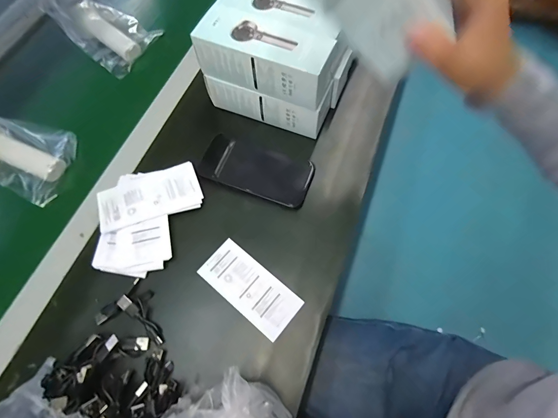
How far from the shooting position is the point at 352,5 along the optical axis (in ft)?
0.70

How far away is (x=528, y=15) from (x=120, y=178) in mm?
1925

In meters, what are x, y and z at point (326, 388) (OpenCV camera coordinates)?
(0.071, 0.267, 0.467)

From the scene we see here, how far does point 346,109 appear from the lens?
45.2 cm

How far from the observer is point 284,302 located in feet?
1.18

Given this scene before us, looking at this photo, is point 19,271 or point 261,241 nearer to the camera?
point 261,241

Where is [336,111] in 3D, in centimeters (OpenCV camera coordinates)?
(8.5, -14.3, 45.6)

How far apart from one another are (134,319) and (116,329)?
20mm

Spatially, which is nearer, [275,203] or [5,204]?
[275,203]

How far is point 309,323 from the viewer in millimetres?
352

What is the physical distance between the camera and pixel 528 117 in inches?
10.33

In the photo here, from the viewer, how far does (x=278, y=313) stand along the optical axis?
14.01 inches

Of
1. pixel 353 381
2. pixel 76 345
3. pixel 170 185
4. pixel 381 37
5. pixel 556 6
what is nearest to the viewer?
pixel 381 37

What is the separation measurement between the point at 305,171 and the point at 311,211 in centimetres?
5.5

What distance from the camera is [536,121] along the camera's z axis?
0.861 feet

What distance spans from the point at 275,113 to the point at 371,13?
22.5cm

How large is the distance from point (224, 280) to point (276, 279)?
61 mm

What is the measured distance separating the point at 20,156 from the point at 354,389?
0.57 m

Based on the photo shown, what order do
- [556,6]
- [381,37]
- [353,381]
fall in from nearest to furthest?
[381,37] → [353,381] → [556,6]

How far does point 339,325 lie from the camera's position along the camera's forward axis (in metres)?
0.51

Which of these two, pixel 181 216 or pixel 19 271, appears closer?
pixel 181 216

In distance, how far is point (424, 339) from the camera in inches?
18.81

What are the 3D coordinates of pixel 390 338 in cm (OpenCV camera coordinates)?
(17.3, 20.0, 48.2)
